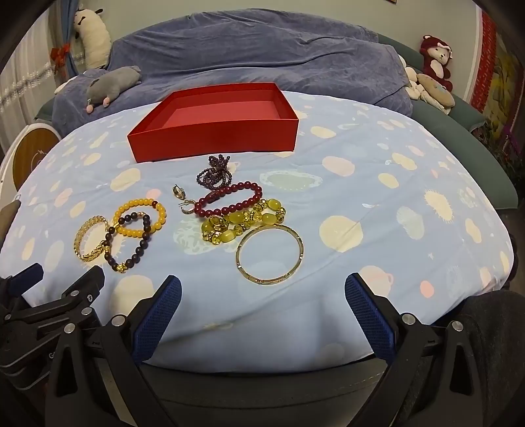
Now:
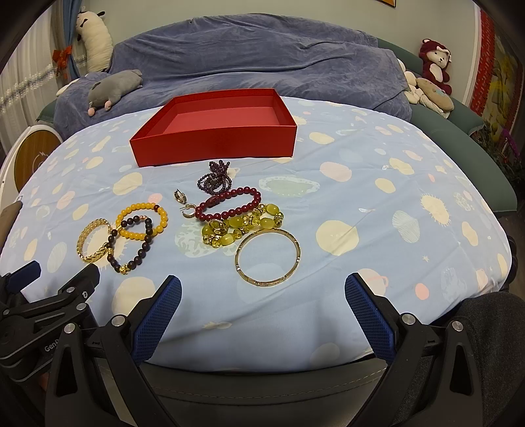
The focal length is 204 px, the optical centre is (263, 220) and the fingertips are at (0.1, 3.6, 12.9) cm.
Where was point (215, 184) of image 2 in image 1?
[214, 179]
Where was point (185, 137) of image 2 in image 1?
[184, 132]
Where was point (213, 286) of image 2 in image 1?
[213, 285]
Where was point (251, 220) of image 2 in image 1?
[252, 216]
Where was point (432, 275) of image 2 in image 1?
[437, 272]
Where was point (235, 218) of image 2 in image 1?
[236, 214]
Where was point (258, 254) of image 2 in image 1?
[260, 251]
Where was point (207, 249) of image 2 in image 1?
[207, 245]
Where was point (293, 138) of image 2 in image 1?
[295, 132]
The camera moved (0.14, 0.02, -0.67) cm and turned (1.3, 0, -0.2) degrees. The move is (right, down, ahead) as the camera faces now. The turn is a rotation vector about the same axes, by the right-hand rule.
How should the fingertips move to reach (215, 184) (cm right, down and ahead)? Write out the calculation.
Match in image 1: (214, 179)
Lens distortion: small
With the camera's turn undone = (214, 179) rotated by (-1.3, 0, 0.2) degrees = (214, 184)
Shift in x = 214 − 215 = -1 px, too small to triangulate
Depth by eye ≈ 23.7 cm
Right of the camera ≈ -5.8 cm
Down from the camera ≈ -4.3 cm
From the fingertips = (right, down, depth) − fingertips = (-5.8, -4.3, 23.7) − (0.1, 3.6, 12.9) = (-5.9, -7.9, 10.8) cm
If I closed now, would that point be between the fingertips? no
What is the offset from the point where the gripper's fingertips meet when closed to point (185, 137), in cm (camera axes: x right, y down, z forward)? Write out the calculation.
Match in image 1: (184, 132)
Lens distortion: too large to triangulate
Depth by eye ≈ 24.4 cm
Right of the camera ≈ -10.6 cm
Down from the camera ≈ -11.2 cm
From the fingertips = (right, down, depth) − fingertips = (-10.6, -11.2, 24.4) − (0.1, 3.6, 12.9) = (-10.7, -14.8, 11.5) cm
If I closed now, would that point be between the fingertips? no
